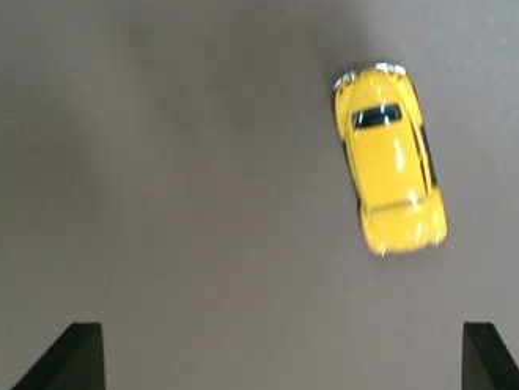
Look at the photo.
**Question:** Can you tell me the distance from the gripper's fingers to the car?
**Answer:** 16.3 cm

